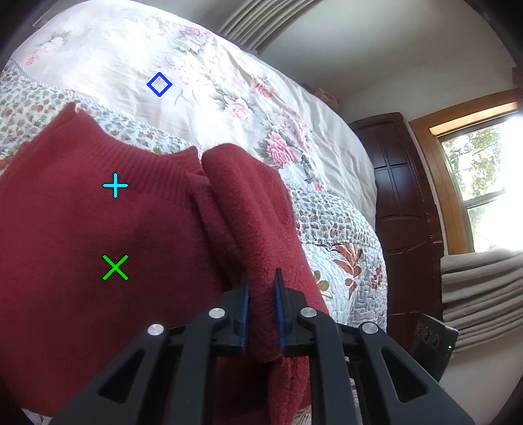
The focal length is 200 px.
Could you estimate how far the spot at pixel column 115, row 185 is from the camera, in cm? 13.6 cm
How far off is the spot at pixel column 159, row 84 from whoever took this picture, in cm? 40.2 cm
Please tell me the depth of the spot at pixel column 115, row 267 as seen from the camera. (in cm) 10.7 cm
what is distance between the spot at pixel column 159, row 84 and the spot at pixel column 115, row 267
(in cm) 53.6 cm
